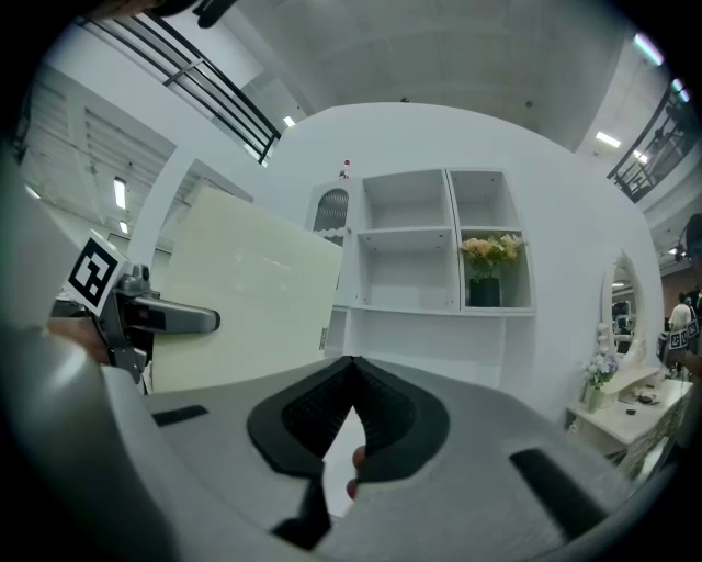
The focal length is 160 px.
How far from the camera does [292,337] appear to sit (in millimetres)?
206

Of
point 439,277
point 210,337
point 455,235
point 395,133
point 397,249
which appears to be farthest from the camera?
point 395,133

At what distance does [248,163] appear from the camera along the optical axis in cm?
160.0

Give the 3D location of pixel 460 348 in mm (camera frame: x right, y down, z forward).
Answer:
(504, 339, 667)

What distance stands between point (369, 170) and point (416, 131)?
0.56 m

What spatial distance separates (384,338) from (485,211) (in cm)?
88.4

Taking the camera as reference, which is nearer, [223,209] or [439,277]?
[223,209]

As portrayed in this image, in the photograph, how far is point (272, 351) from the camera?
7.33 inches

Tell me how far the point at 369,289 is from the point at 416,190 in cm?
58.5

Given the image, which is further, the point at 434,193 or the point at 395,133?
the point at 395,133

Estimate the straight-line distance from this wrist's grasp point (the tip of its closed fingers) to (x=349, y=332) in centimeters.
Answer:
55.8

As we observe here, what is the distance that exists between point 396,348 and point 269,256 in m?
0.77

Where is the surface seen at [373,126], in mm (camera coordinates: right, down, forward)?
(187, -1390, 1220)

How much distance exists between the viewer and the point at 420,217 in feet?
2.83

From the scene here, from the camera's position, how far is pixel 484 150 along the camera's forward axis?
0.80 meters

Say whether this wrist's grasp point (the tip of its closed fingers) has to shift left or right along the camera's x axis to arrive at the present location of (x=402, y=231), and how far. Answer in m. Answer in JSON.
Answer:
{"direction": "right", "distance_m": 0.205}

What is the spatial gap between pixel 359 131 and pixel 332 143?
0.918ft

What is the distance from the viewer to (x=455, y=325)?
0.70m

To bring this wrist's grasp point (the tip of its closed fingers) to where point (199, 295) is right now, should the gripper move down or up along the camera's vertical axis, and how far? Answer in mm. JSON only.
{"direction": "up", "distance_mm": 31}

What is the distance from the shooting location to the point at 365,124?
127.2 centimetres

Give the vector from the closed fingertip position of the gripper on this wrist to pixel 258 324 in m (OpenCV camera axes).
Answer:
(-0.108, 0.005, 0.074)

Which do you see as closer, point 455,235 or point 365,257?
point 455,235

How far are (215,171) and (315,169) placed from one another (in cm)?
109.5

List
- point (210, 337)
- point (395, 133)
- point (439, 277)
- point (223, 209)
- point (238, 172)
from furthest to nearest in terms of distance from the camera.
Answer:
point (238, 172), point (395, 133), point (439, 277), point (223, 209), point (210, 337)

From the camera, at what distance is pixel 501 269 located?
553 millimetres

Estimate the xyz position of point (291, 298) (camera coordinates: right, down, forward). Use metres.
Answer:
(-0.083, 0.029, 0.213)

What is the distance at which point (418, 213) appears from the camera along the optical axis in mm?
873
